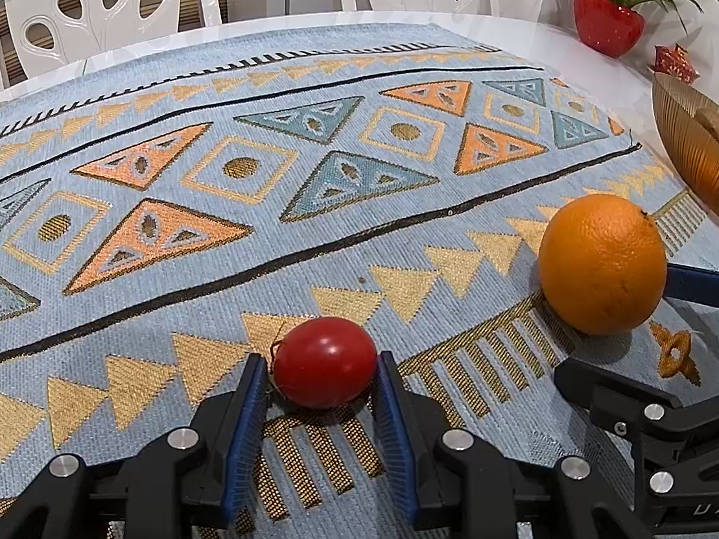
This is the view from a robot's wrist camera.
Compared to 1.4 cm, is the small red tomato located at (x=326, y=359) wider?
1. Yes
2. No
1
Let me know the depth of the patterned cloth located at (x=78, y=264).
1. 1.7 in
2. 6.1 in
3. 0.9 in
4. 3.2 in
2
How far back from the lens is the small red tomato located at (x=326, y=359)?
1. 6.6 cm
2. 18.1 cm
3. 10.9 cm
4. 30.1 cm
3
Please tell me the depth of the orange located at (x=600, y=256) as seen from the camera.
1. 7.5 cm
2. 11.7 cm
2
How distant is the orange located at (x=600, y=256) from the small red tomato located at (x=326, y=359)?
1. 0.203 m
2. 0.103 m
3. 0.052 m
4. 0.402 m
2
